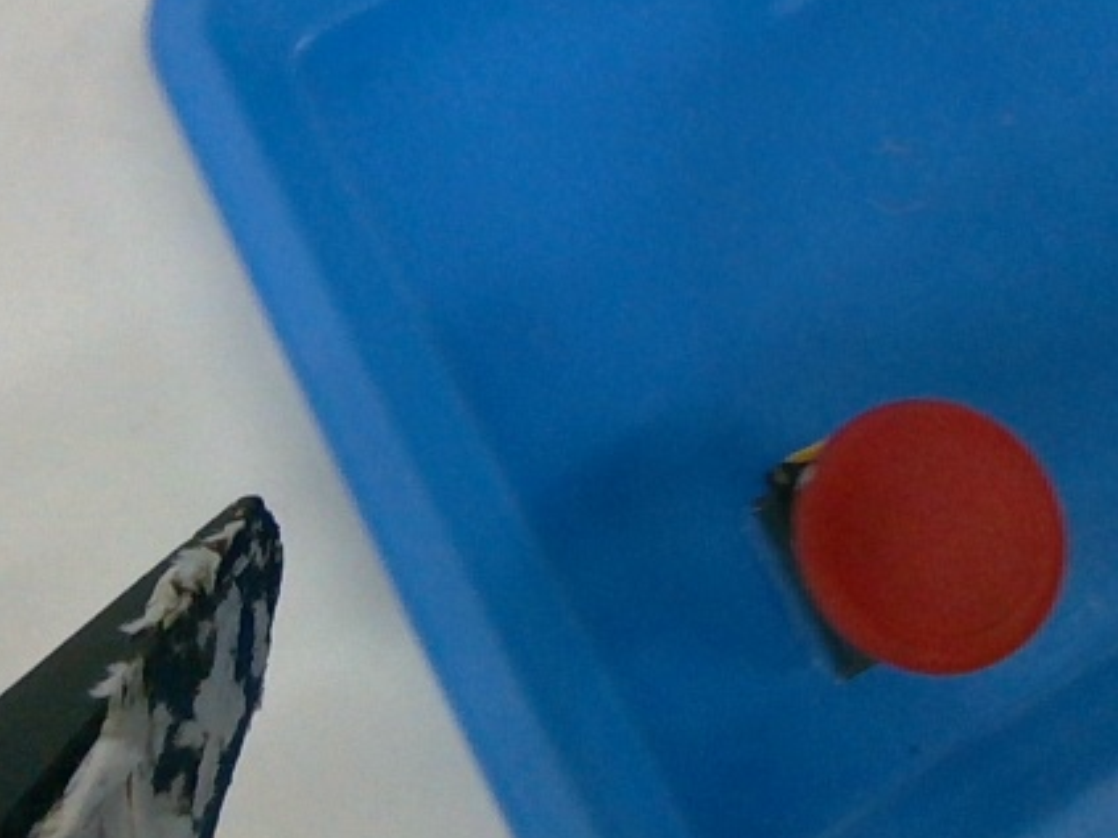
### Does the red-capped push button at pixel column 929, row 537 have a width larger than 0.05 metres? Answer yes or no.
no

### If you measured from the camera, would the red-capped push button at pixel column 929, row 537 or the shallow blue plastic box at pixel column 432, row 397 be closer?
the red-capped push button

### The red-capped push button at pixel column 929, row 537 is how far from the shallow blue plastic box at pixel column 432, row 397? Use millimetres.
117 millimetres

